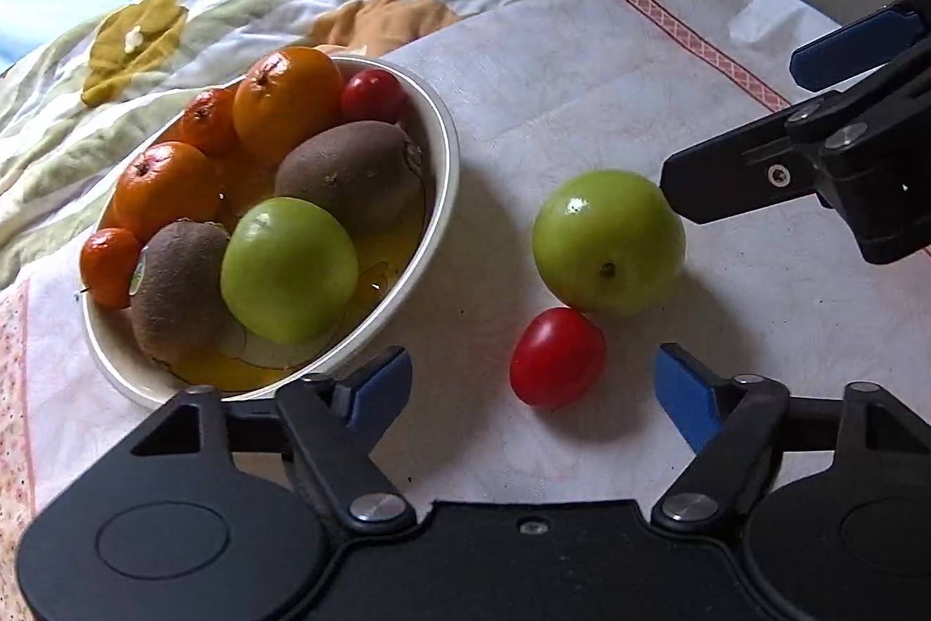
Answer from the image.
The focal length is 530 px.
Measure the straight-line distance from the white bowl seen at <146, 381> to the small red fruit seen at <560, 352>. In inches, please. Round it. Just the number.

7

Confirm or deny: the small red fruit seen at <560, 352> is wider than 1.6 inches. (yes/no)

no

